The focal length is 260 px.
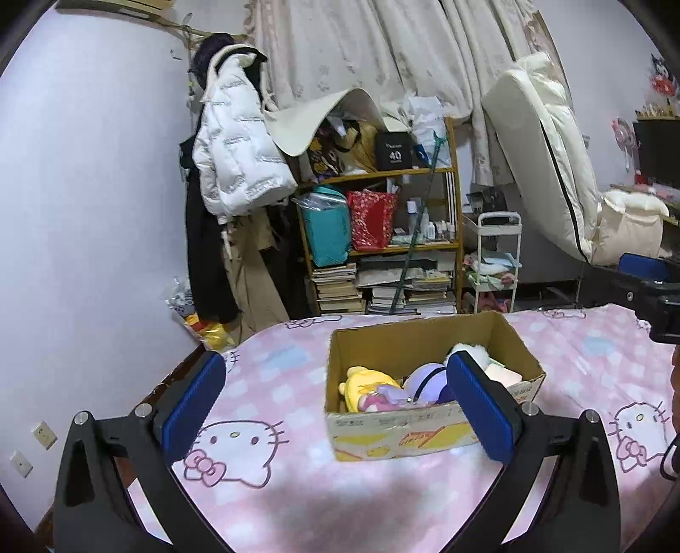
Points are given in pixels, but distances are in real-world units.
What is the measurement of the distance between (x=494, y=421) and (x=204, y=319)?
3.759 ft

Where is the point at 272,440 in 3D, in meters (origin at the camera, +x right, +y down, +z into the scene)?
(-0.089, 0.226, 0.306)

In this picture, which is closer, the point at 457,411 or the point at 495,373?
the point at 457,411

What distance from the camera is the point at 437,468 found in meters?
0.235

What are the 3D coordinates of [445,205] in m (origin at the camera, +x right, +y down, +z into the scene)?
(0.541, -0.357, 1.197)

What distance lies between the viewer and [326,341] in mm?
532

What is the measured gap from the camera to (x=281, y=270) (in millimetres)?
1238

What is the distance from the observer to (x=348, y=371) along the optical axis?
1.208 ft

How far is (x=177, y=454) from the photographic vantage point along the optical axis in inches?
2.17

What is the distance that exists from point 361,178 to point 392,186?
134 millimetres

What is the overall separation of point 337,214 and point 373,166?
27.7cm

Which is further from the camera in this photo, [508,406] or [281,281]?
[281,281]

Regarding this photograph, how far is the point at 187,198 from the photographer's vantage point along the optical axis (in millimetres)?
944

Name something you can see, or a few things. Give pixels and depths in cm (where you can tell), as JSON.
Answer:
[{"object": "wall", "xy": [85, 192]}, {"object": "open cardboard box", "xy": [395, 430], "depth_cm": 22.7}, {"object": "white trolley", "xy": [495, 264], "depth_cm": 92.8}, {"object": "white puffer jacket", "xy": [238, 145], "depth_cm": 74.6}, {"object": "wooden shelf", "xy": [411, 248], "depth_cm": 98.7}, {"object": "leaning mattress", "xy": [548, 149]}]

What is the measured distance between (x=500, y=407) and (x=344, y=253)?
1069mm

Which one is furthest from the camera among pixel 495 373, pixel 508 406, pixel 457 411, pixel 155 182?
pixel 155 182

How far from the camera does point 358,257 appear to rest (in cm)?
118.4

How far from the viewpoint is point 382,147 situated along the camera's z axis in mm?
977
